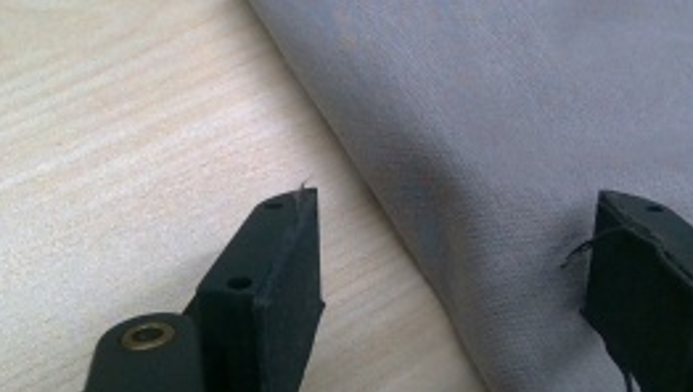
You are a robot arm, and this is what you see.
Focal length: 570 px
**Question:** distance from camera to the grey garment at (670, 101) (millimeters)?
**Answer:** about 117 millimeters

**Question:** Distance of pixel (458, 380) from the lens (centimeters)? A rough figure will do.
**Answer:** about 12 centimeters

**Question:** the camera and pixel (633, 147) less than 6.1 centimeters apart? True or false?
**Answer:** false

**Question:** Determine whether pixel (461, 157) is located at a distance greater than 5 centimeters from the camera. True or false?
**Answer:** true

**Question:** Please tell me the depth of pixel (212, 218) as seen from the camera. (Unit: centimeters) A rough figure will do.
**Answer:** about 13 centimeters

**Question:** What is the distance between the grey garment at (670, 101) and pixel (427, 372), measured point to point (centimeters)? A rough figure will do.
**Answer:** about 8 centimeters

